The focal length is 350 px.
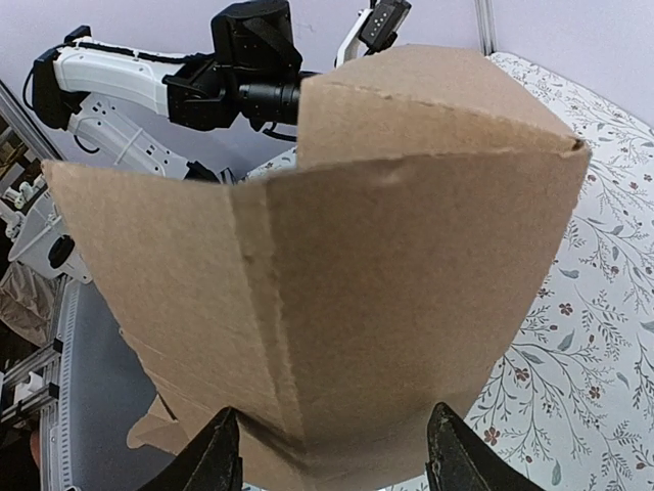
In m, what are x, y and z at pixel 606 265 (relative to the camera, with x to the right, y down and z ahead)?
(0.351, 0.028, 0.343)

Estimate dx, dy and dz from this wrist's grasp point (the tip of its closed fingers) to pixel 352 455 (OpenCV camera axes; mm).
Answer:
(7, 17, 7)

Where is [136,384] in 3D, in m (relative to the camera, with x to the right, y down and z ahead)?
(-0.308, 0.225, 0.470)

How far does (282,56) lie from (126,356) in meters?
0.531

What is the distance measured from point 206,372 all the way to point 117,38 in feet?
2.159

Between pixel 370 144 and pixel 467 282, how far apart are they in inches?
1.42

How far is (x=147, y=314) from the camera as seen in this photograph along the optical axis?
82 millimetres

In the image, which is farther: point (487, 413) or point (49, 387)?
point (49, 387)

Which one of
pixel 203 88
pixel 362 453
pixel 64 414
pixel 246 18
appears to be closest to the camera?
pixel 362 453

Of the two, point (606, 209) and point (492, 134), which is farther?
point (606, 209)

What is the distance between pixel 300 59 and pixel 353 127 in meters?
0.262

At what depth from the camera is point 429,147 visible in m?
0.068

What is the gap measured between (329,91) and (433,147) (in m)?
0.026

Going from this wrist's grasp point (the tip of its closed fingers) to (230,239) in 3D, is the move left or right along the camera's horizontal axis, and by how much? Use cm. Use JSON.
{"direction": "left", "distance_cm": 1.7}

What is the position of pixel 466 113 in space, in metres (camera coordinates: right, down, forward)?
(0.028, -0.026, 0.064)

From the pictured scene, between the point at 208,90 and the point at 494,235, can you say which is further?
the point at 208,90

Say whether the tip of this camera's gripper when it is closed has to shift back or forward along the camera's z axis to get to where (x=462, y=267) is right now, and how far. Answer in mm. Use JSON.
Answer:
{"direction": "back", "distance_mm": 26}

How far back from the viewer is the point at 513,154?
0.178 ft

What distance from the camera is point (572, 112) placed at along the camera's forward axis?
1.695 ft

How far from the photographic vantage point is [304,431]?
85 millimetres

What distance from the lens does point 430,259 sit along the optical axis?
0.063 m

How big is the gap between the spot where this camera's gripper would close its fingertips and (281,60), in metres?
0.283

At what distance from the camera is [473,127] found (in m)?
0.064

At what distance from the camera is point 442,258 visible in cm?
6.4

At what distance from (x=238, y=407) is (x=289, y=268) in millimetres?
58

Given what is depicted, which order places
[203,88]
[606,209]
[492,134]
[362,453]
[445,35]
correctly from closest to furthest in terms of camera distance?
[492,134]
[362,453]
[203,88]
[606,209]
[445,35]

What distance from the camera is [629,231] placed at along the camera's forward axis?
352 millimetres
